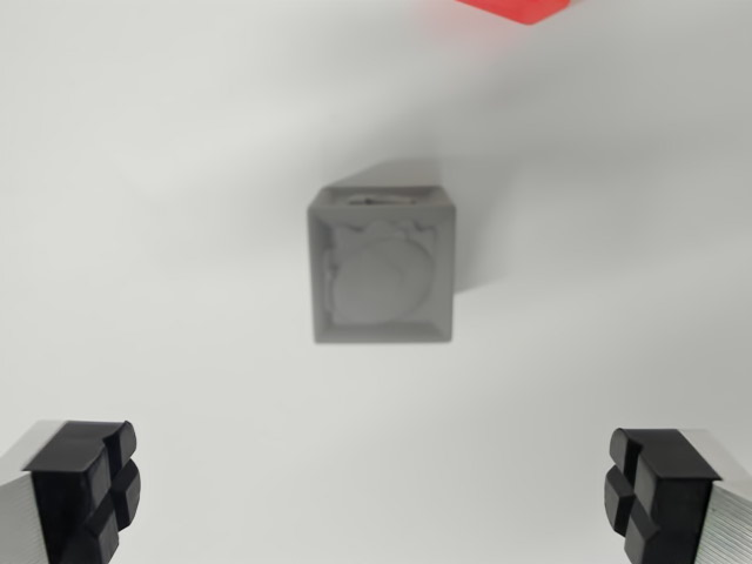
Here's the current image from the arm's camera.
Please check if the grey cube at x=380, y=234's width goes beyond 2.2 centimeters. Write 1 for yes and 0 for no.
1

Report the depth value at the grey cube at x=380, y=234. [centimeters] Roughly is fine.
Around 22 centimeters.

